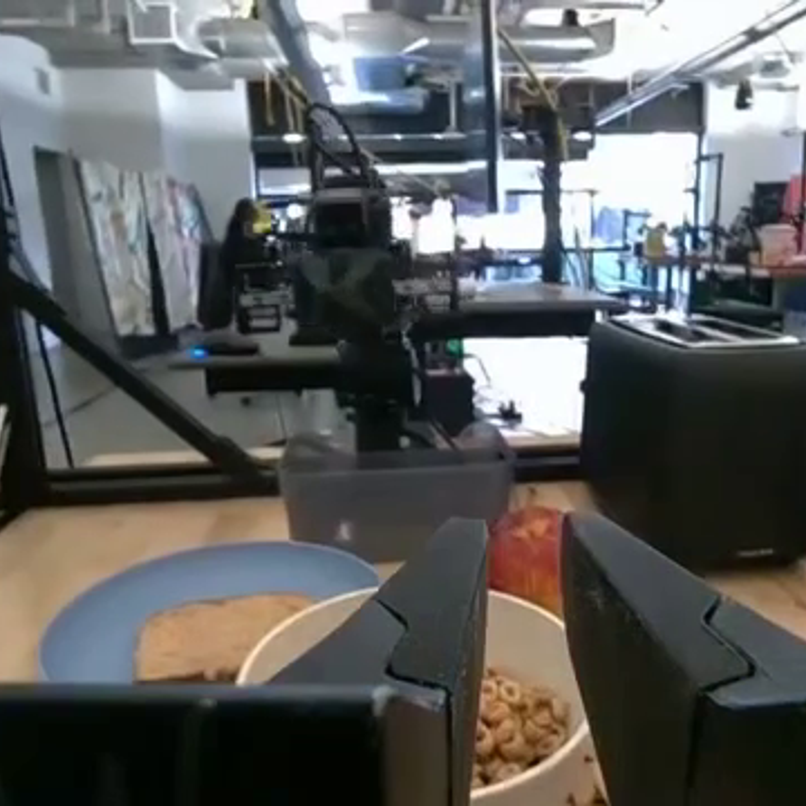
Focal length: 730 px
I'd like to know the vertical offset, gripper frame, from my fingers' line to the toast slice. In mm, please. Down by 228 mm
At what distance from the camera does the toast slice appear, in mm? 439 mm
How far in front of the end effector tip, along its axis, is the red apple, in mm? 276 mm
What depth would a depth sensor at the camera report for the bowl near (525, 650), in mm? 357 mm
Could you work out how far sideways the hand must move to line up with the toast slice, in mm? Left by 168 mm
As seen by the hand camera, should the hand move up or down to line up on the bowl near (525, 650)? Down
